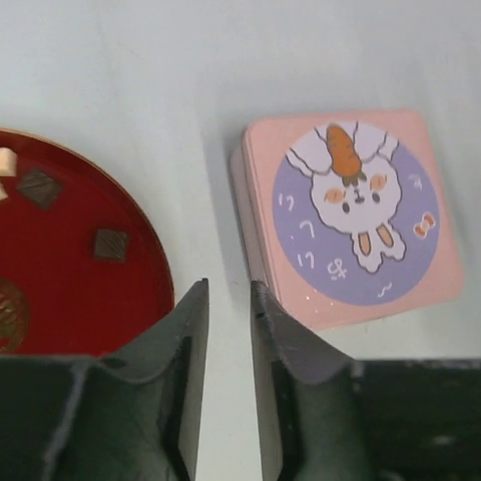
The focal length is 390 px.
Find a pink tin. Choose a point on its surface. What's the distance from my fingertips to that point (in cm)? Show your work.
Where the fingertips would meet: pixel (228, 290), depth ≈ 14.9 cm
Pink tin: pixel (348, 235), depth ≈ 32.7 cm
Forward = object depth − fingertip depth = 32.7 − 14.9 = 17.8 cm
Right of the fingertips ≈ 9.8 cm
Down from the fingertips ≈ -2.4 cm
Distance = √(forward² + right² + down²) = √(17.8² + 9.8² + (-2.4)²) = 20.5 cm
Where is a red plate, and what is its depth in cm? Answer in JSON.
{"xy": [7, 278], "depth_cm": 31.1}
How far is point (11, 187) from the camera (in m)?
0.318
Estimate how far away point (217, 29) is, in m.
0.394
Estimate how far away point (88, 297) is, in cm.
32.4
